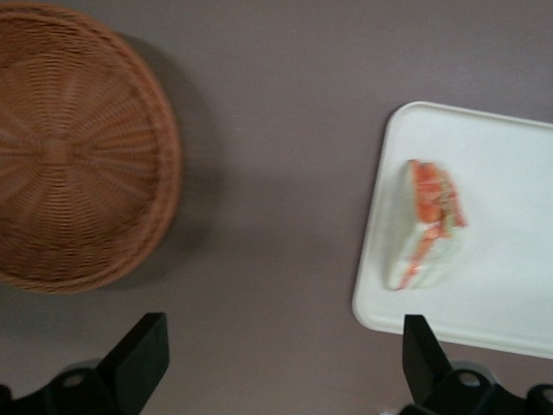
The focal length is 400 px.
Operator: which one closer to gripper, the sandwich seen at (430, 224) or the round brown wicker basket seen at (58, 145)? Format: JSON
Robot: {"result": "sandwich"}
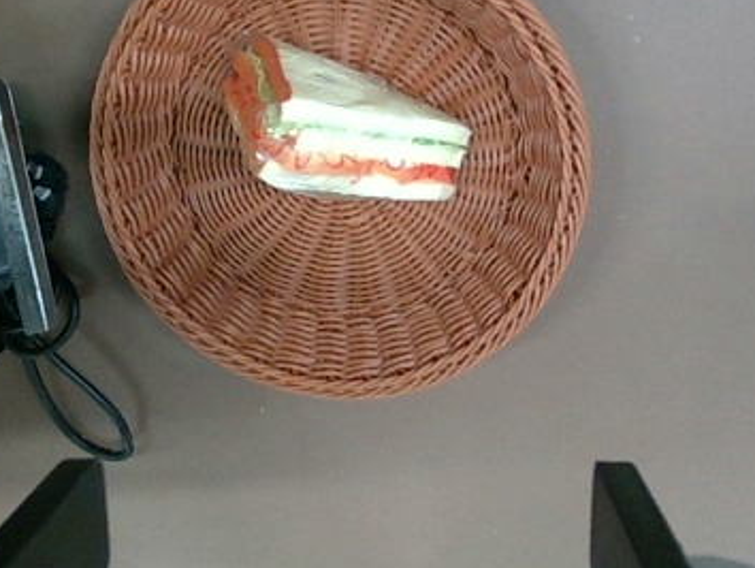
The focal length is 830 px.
Operator: which one closer to gripper, the basket seen at (169, 274) or the sandwich seen at (350, 127)? Format: JSON
Robot: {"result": "sandwich"}
